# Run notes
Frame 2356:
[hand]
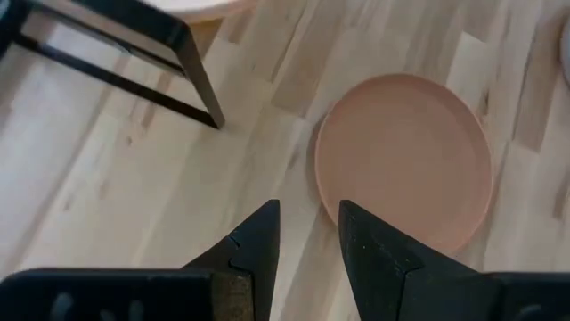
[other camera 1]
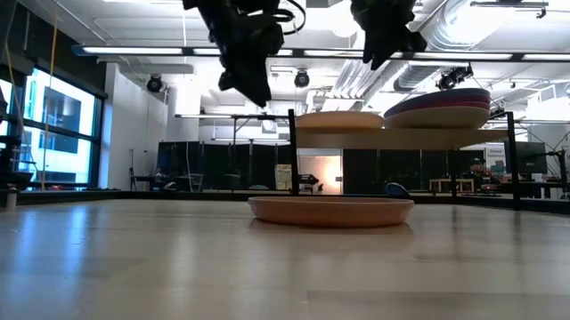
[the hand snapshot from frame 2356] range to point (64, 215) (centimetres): 24.8
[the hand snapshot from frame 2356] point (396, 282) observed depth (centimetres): 6.3
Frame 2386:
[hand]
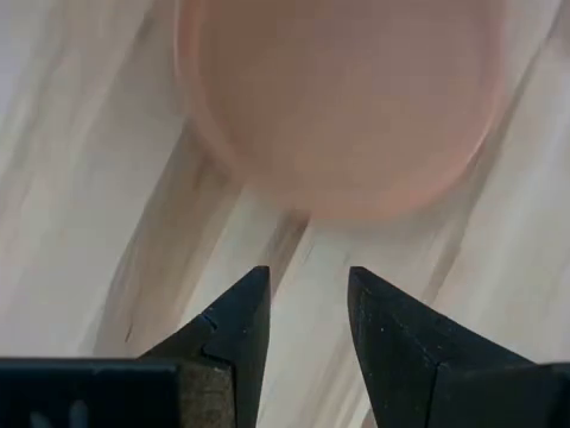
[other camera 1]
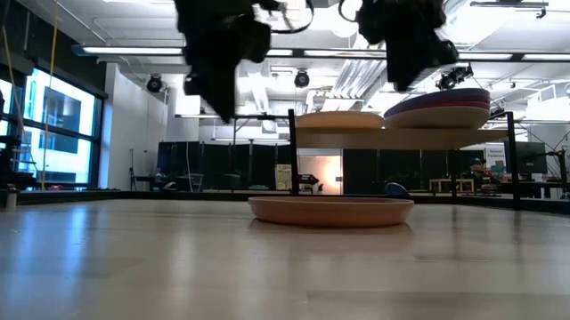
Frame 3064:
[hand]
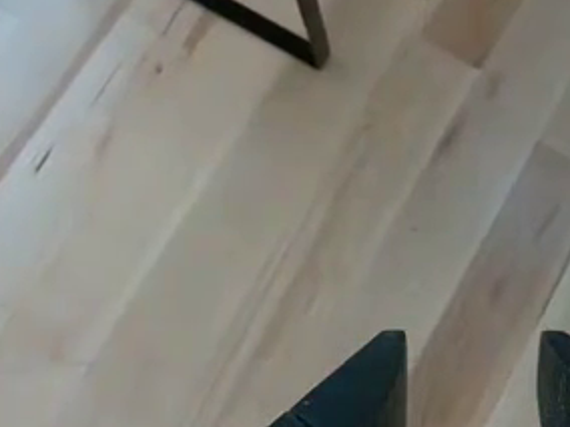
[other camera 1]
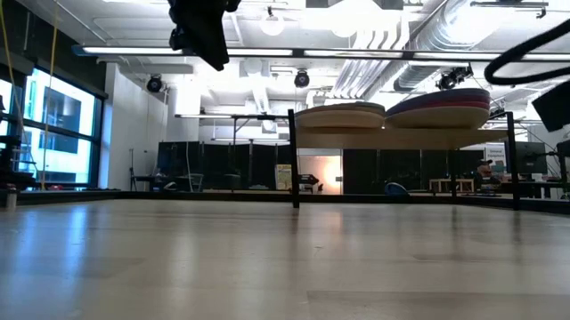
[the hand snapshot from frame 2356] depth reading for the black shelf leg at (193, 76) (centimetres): 13.6
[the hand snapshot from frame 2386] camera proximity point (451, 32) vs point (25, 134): point (25, 134)
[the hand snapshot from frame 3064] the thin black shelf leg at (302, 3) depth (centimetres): 28.1
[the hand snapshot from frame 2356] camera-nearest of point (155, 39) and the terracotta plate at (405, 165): point (155, 39)
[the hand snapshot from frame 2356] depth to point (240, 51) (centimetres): 29.0
